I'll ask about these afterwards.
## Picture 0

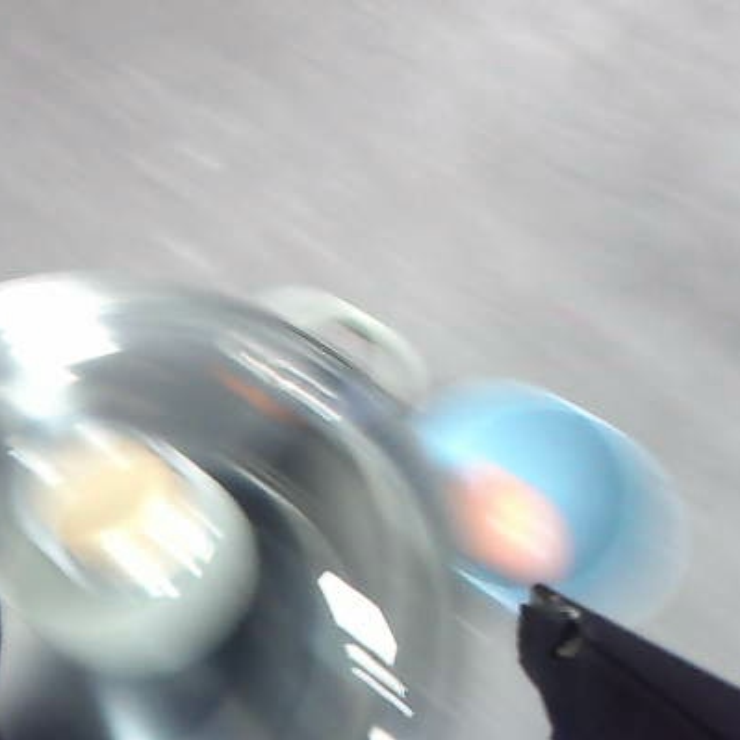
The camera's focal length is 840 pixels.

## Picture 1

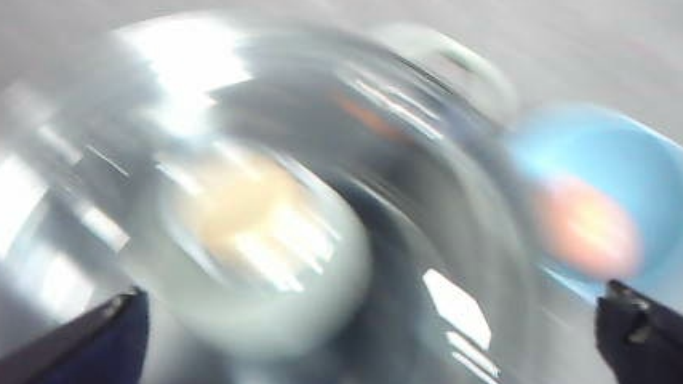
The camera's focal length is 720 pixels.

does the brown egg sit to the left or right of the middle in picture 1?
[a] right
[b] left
[a] right
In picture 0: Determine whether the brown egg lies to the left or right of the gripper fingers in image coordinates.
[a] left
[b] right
[b] right
